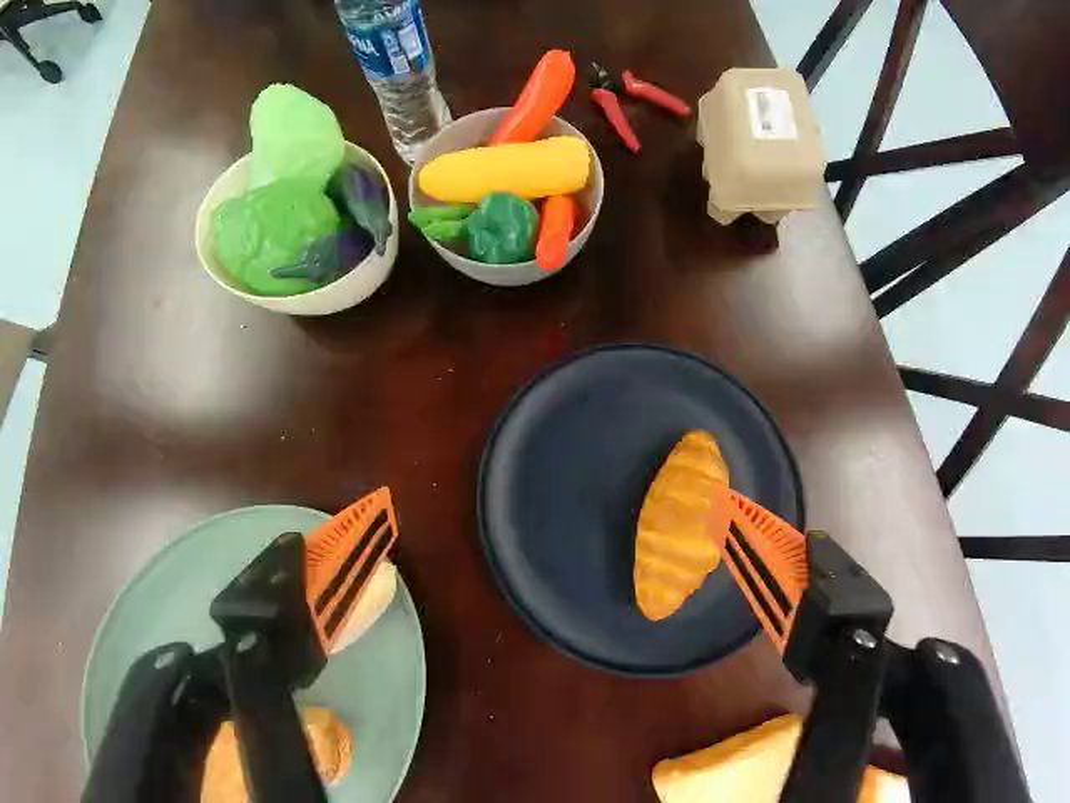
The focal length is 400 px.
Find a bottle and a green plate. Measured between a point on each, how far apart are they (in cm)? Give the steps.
Bottle: pixel (385, 29), depth ≈ 30.0 cm
Green plate: pixel (373, 685), depth ≈ 28.9 cm
Gap in the image plane ≈ 49.7 cm
Depth gap = 30.0 - 28.9 = 1.1 cm
Straight-line distance = √(gap in the image plane² + depth gap²) = √(49.7² + 1.1²) = 49.7 cm
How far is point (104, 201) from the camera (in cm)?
41.5
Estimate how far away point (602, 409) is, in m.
0.344
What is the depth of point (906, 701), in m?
0.100
